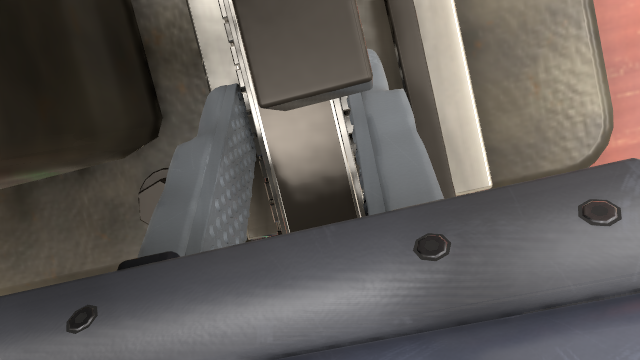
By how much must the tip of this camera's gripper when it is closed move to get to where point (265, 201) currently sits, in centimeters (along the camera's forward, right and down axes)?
(1.1, -1.2, 3.4)

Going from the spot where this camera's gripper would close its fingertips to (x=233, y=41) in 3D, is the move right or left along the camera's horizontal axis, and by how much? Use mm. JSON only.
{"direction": "left", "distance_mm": 19}

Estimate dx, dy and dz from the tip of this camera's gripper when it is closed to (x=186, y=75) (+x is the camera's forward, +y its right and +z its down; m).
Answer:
(0.031, -0.044, -0.013)

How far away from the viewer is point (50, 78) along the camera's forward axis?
0.146 meters

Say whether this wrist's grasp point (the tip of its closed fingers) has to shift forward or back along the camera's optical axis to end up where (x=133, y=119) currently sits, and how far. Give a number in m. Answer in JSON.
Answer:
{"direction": "forward", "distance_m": 0.019}

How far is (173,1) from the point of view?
18.2 centimetres

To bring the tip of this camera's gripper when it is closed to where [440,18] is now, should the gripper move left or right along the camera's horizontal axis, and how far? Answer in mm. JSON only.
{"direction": "right", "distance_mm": 45}

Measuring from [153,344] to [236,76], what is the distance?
114 mm

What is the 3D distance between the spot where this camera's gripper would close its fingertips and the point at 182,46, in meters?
0.060

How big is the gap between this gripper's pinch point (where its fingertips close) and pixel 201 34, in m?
0.040

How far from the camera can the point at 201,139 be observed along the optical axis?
0.412ft

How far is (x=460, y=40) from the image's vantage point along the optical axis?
152 millimetres

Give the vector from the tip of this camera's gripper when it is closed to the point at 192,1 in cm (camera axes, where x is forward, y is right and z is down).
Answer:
(0.6, -3.5, -3.2)

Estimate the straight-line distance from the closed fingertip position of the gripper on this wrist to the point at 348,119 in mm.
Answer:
20

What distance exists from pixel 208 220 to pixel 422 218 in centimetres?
5.1

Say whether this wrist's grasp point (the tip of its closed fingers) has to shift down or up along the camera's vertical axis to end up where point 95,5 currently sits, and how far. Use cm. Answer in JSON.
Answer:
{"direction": "up", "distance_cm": 3.4}

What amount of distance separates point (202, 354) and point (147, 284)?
0.017 meters

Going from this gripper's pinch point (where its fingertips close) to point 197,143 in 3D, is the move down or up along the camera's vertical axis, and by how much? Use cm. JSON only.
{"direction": "down", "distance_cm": 1.8}

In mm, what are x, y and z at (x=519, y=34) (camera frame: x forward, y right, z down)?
(170, 71, -52)

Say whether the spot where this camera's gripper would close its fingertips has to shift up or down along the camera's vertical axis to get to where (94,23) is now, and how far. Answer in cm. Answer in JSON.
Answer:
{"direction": "up", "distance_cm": 2.7}
